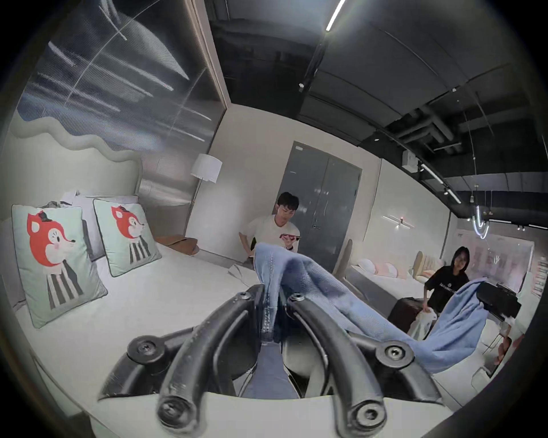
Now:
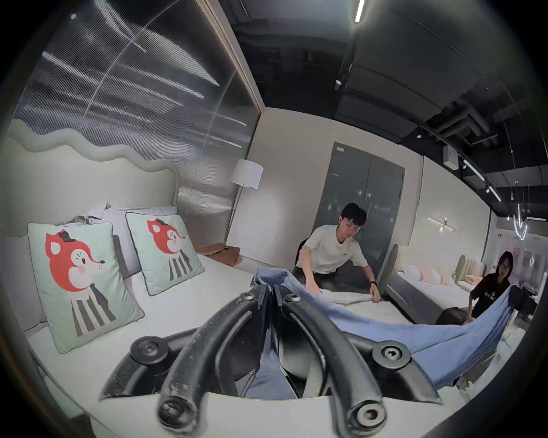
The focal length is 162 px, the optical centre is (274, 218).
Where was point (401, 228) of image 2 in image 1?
[355, 225]
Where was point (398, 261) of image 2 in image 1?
[353, 256]
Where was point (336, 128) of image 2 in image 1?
[297, 128]
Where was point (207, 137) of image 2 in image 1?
[171, 131]
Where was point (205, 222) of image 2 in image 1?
[165, 214]
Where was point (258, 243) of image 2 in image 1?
[216, 236]
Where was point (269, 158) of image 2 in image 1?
[229, 154]
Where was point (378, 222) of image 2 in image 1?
[333, 218]
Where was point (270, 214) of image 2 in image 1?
[228, 208]
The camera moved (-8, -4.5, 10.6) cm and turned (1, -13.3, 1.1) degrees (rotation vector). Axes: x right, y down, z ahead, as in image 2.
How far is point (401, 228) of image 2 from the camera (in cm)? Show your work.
Same point in image 1: (355, 225)
Lens distortion: too large to triangulate
Estimated depth ≈ 234.5 cm
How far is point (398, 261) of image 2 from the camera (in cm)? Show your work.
Same point in image 1: (353, 256)
Lens distortion: too large to triangulate
Estimated depth ≈ 215.3 cm
